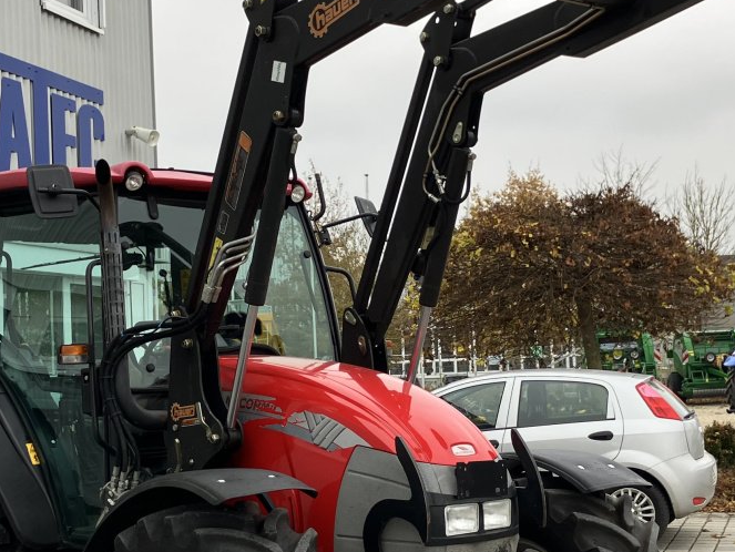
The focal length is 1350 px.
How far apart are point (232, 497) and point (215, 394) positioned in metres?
0.86

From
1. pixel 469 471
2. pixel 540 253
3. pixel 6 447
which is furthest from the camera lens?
pixel 540 253

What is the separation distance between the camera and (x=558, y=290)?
22894 mm

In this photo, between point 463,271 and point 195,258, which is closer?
point 195,258

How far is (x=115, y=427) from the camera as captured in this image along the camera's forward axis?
551cm

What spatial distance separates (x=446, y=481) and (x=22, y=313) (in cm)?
236

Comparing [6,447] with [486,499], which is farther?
[6,447]

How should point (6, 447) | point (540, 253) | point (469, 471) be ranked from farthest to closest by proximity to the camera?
point (540, 253) → point (6, 447) → point (469, 471)

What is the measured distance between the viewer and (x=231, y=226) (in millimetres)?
4979

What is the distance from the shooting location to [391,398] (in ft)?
16.7

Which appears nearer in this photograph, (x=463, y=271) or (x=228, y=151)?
(x=228, y=151)

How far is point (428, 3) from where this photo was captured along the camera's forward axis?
434 cm

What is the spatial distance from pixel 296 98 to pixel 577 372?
23.7 feet

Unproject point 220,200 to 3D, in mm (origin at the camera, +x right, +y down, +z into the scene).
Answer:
(-550, -282, 5049)

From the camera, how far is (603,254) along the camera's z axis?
22.8 meters

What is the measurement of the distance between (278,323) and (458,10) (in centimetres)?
161

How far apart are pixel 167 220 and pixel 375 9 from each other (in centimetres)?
176

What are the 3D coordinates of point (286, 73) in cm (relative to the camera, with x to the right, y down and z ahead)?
(-29, -72, 481)

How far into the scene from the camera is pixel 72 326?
19.2ft

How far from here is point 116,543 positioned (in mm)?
4775

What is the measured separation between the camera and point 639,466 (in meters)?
11.0

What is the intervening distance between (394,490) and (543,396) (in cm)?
672

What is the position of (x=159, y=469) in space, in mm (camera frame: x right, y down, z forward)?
(-844, 784, 5459)
